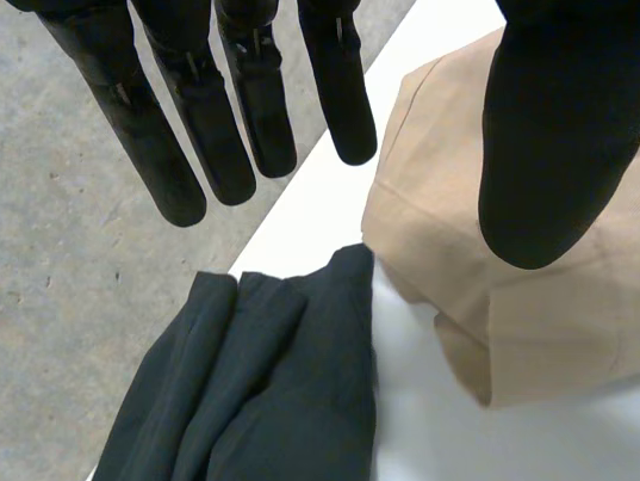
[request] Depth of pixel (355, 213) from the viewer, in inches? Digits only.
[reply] 14.8
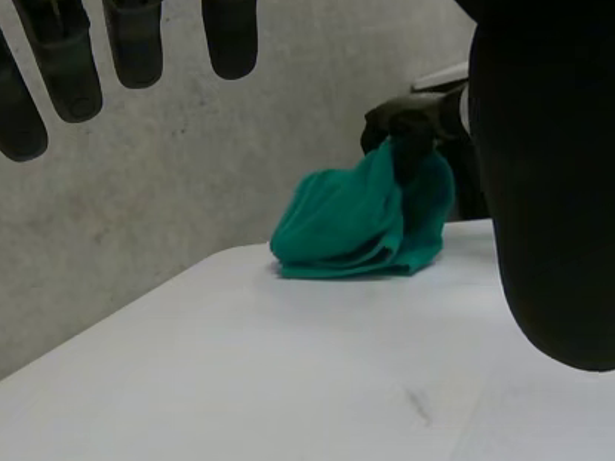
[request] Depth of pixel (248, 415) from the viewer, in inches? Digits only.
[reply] 17.0
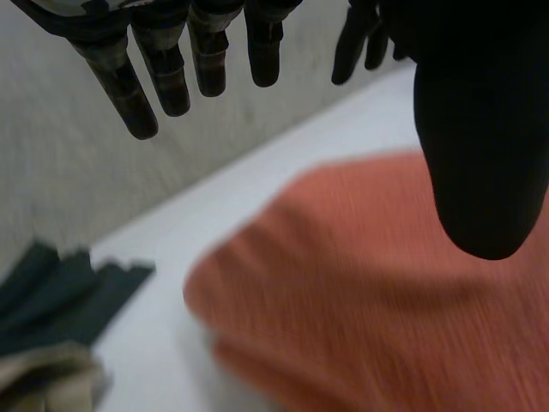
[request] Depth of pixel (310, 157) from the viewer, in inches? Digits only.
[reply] 19.7
